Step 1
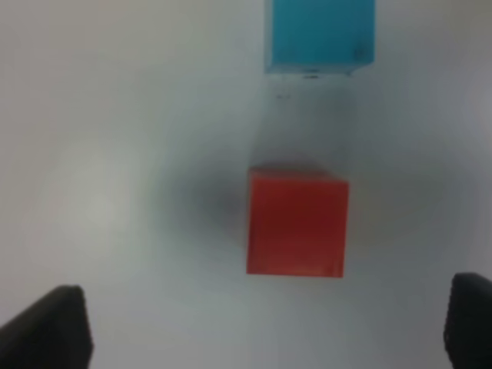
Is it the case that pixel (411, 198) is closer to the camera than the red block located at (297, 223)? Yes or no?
No
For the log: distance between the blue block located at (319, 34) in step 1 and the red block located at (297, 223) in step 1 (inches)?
About 2.8 in
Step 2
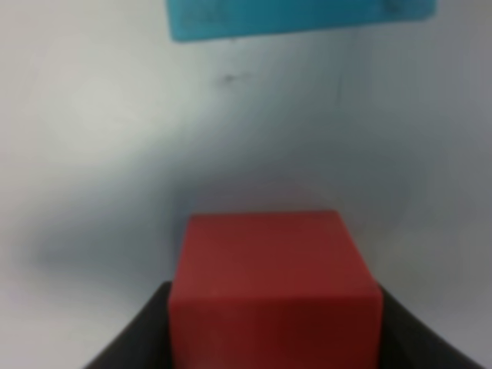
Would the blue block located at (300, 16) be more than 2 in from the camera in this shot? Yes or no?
Yes
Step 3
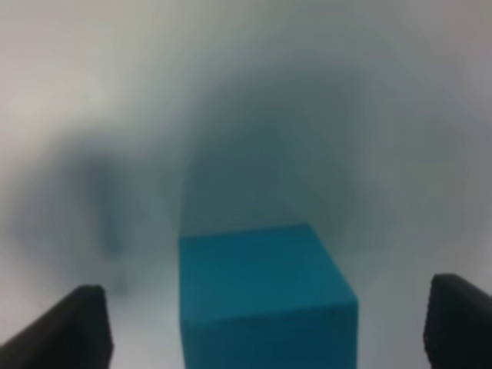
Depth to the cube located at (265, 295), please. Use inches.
About 3.9 in
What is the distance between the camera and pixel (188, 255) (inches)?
About 4.6 in
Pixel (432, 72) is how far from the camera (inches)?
About 4.6 in
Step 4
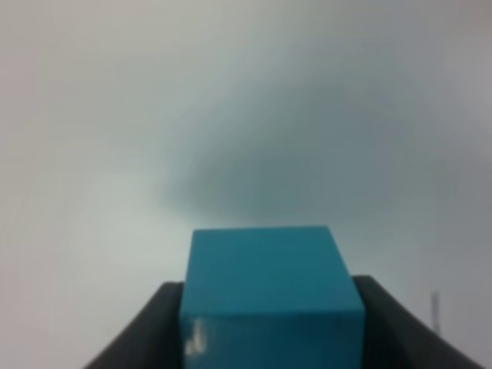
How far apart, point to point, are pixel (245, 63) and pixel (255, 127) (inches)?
About 1.0 in
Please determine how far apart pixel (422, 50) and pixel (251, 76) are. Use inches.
About 2.7 in
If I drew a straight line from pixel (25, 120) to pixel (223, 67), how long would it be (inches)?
About 3.3 in
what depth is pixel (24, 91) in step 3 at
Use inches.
About 4.2 in
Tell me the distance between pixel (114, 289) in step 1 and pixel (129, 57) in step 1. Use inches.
About 4.1 in
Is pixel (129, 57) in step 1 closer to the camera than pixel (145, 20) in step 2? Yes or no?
No
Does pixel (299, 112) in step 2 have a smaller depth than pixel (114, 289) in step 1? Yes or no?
Yes
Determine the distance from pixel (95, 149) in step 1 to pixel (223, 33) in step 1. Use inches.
About 3.0 in
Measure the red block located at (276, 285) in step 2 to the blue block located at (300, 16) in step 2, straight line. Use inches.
About 2.2 in
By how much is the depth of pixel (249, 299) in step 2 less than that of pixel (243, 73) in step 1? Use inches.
4.8 in
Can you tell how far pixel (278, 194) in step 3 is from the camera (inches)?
About 4.8 in
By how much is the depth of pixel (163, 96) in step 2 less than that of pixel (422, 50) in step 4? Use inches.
3.2 in
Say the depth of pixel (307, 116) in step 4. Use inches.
About 7.5 in
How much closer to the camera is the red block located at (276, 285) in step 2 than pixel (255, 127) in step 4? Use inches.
4.1 in
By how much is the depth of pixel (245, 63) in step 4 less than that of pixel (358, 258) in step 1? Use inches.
1.1 in
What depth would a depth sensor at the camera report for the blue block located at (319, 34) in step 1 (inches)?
About 6.7 in
